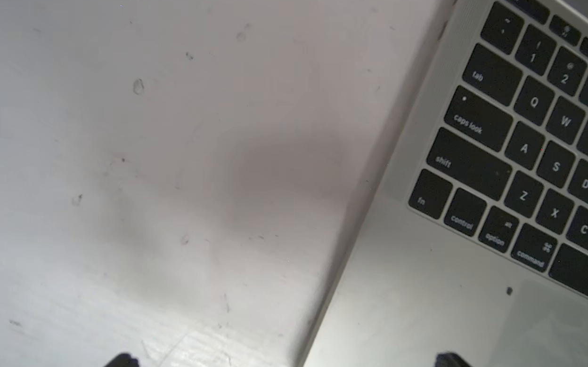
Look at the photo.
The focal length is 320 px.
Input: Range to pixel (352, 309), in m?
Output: Approximately 0.140 m.
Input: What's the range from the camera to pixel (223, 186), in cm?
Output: Approximately 13.0 cm.
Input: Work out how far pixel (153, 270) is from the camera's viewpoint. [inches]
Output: Approximately 5.1 in.
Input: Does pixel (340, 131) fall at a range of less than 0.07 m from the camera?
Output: Nope.
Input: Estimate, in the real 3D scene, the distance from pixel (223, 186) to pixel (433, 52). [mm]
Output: Approximately 104 mm.
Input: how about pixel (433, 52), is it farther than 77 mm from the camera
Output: Yep.
